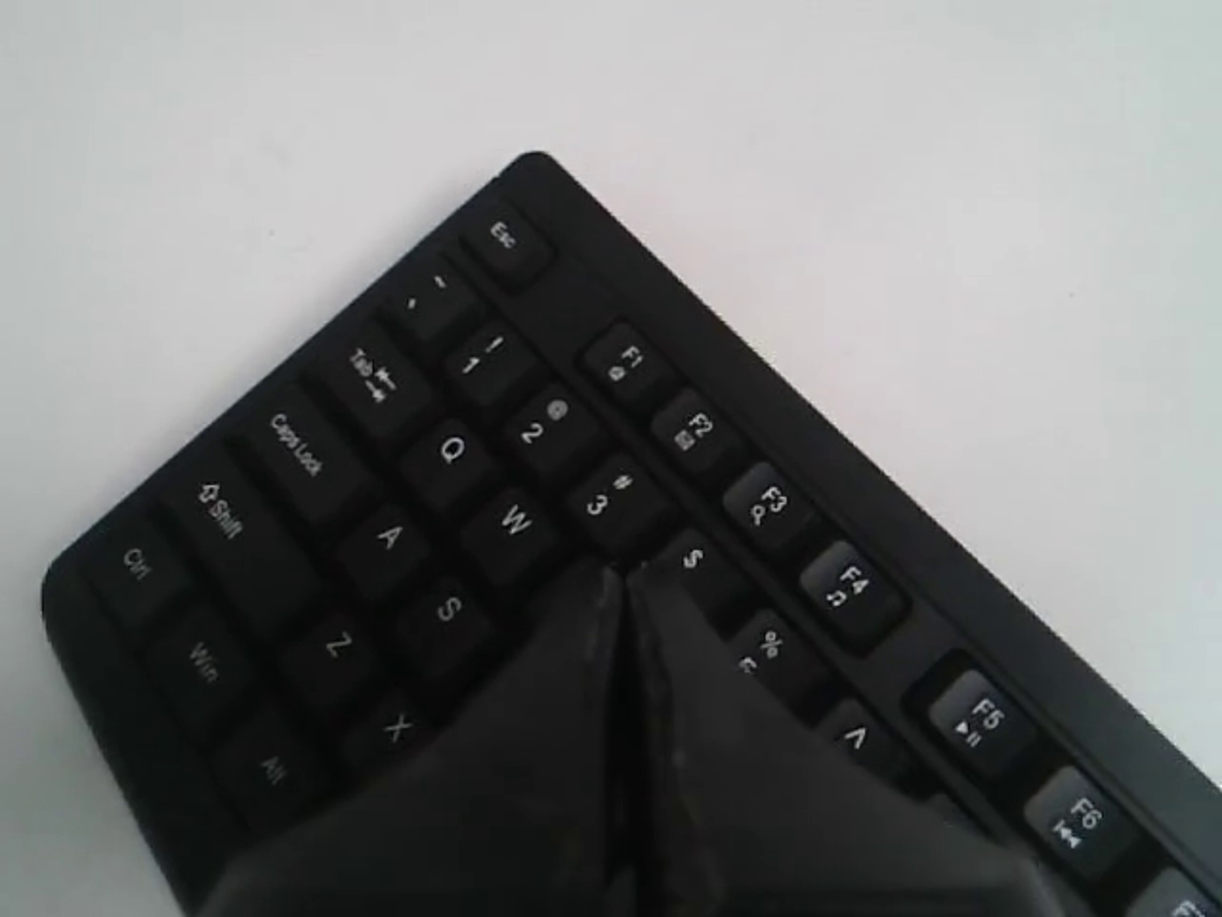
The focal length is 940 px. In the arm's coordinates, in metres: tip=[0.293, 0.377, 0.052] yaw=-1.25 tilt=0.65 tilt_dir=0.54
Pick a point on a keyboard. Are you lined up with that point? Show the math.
Keyboard: at (527, 405)
Spot straight below the gripper: (665, 685)
Gap right in the picture ~ -0.024 m
Gap up in the picture ~ 0.050 m
Picture right, in the arm's axes = (cos(yaw), sin(yaw)) = (cos(-1.25), sin(-1.25)) = (0.315, -0.949)
Picture up, in the arm's axes = (-sin(yaw), cos(yaw)) = (0.949, 0.315)
Move = gap right * picture right + gap up * picture up = -0.024 * (0.315, -0.949) + 0.050 * (0.949, 0.315) = (0.040, 0.039) m
New position = tip + move = (0.293, 0.377) + (0.040, 0.039) = (0.333, 0.416) m
Length of the move = sqrt(0.040**2 + 0.039**2) = 0.056 m
Lined up (within 0.02 m)? 0.056 >= 0.02, so no
